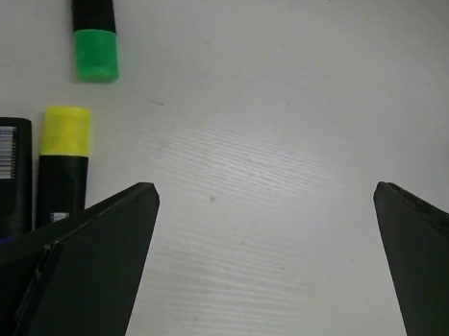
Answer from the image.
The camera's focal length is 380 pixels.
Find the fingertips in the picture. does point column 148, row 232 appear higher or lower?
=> lower
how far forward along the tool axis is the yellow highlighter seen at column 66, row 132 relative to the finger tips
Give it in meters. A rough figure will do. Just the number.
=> 0.08
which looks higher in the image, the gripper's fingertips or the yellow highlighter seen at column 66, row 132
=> the yellow highlighter seen at column 66, row 132
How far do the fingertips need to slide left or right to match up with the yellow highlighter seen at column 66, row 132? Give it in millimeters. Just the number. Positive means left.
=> 129
